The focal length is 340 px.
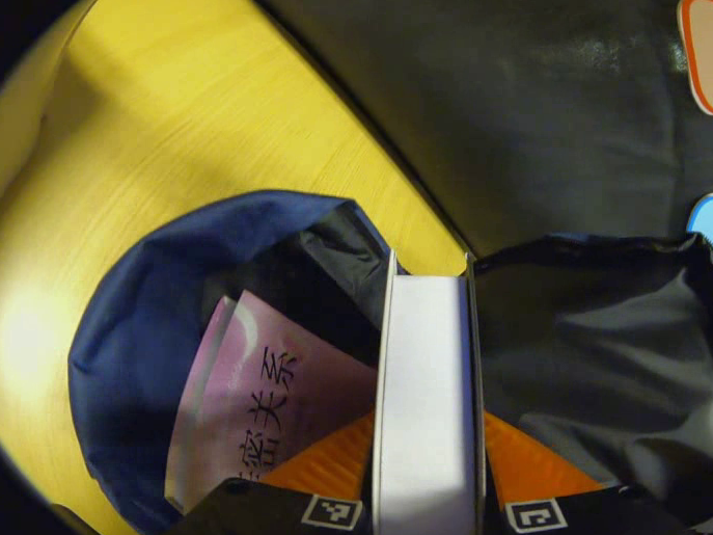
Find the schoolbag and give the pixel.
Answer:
[135, 335]

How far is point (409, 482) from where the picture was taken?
0.302 feet

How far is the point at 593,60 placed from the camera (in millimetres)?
157

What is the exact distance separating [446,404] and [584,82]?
0.280 metres

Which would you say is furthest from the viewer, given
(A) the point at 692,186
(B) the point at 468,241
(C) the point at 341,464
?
(B) the point at 468,241

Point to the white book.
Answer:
(428, 449)

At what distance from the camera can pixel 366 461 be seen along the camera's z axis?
0.329 feet

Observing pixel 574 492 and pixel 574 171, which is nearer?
pixel 574 492

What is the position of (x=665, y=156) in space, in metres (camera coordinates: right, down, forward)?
(0.279, -0.128, 0.193)

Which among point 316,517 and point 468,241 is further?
point 468,241

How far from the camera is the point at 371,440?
0.114 meters

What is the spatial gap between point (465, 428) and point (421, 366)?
0.033 metres

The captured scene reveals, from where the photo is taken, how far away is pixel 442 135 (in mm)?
308

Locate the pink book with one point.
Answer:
(259, 397)

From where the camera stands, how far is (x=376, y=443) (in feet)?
0.340

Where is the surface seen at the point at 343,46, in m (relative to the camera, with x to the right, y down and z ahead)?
(-0.029, -0.232, 0.246)

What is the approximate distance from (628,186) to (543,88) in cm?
15.6

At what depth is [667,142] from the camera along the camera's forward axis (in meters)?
0.179

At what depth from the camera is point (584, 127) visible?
0.720 ft

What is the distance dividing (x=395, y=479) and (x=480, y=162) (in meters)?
0.332
